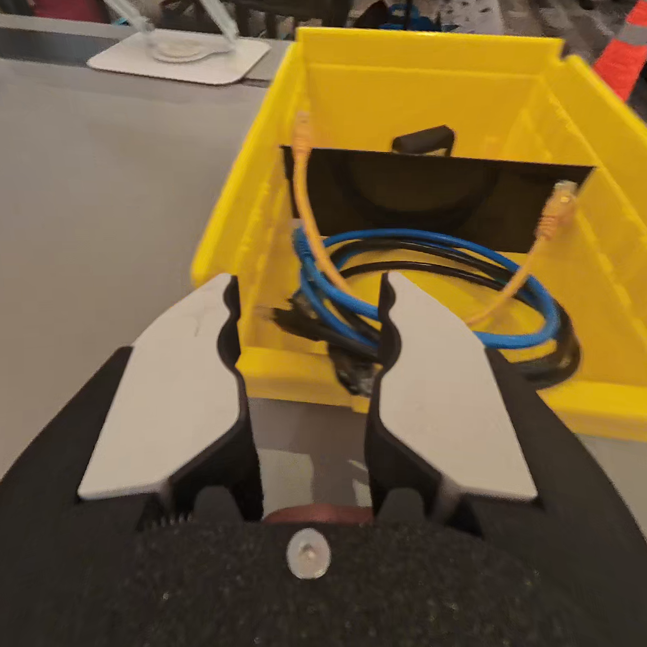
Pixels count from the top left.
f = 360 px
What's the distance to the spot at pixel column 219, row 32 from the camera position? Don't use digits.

two thousand three hundred fifty-eight millimetres

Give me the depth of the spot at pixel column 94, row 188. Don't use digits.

three hundred nineteen millimetres

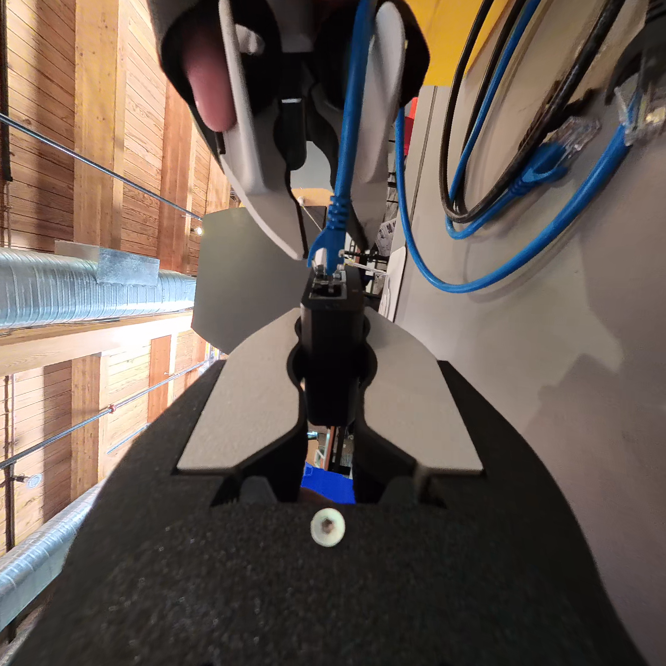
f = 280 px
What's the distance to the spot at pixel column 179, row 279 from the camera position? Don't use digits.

three thousand one hundred sixty-seven millimetres

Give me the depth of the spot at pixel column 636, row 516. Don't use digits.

seventy-seven millimetres

